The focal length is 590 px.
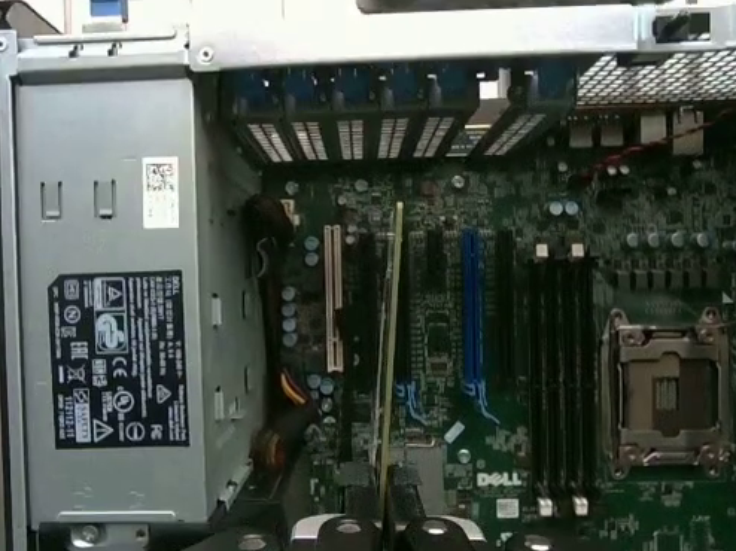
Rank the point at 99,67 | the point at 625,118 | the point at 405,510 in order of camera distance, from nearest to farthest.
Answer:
the point at 405,510
the point at 99,67
the point at 625,118

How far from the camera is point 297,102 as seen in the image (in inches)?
9.78

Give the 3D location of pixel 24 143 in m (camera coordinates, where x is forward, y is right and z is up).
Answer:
(0.209, -0.125, 0.048)

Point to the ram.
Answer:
(389, 358)

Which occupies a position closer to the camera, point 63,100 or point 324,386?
point 63,100

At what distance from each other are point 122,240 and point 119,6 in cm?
8.7

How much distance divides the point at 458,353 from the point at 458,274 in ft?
0.157

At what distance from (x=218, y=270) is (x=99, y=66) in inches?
3.49

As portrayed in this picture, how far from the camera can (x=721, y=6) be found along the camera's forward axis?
209 mm

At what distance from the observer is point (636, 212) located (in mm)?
359

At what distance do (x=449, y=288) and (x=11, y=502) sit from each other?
24.7 cm

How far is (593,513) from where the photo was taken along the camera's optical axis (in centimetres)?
35.5

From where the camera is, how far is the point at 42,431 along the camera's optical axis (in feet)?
0.686

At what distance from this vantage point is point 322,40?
20.6 centimetres

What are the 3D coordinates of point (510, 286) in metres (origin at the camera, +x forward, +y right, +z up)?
(0.354, 0.085, -0.007)

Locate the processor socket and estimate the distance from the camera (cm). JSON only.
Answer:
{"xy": [668, 395], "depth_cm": 35.5}

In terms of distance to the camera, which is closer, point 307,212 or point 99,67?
point 99,67

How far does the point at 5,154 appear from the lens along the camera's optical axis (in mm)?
207

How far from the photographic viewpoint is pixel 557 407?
355mm
